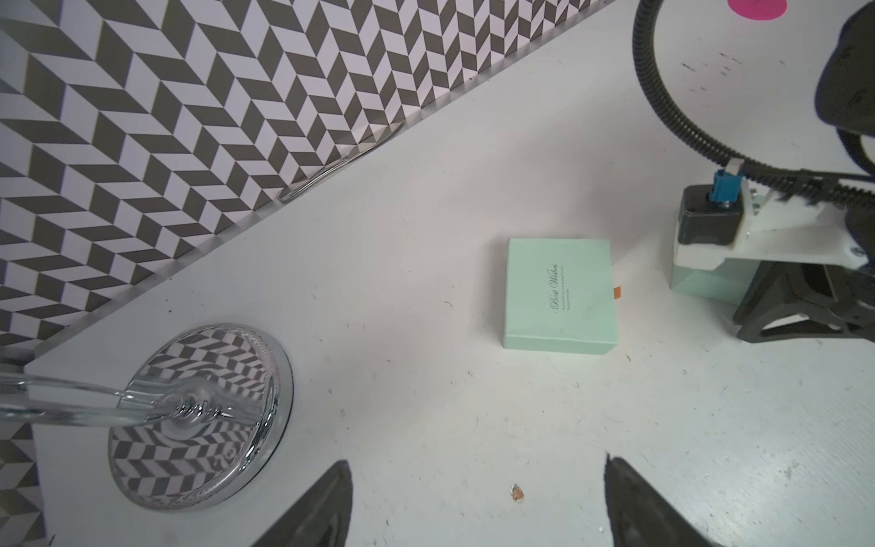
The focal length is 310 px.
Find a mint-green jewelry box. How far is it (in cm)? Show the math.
Location: (560, 312)
Opposite edges: (506, 293), (614, 297)
Size in pixels = √((614 - 506)² + (297 - 293)²) = 108 px
Real size ≈ 8.6 cm
Depth = focal length · real size / size in pixels = 310 · 8.6 / 108 = 24.7 cm
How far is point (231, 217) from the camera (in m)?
0.36
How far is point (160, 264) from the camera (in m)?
0.35
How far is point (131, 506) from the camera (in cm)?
26.1
